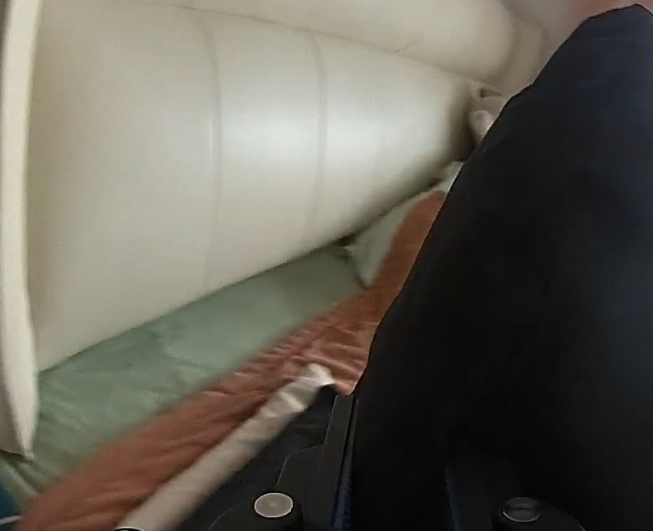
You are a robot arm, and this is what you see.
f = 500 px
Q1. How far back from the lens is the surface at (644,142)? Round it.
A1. 9 cm

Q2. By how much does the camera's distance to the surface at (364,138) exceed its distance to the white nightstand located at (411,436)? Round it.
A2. not in this picture

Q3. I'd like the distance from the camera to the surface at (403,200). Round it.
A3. 110 cm

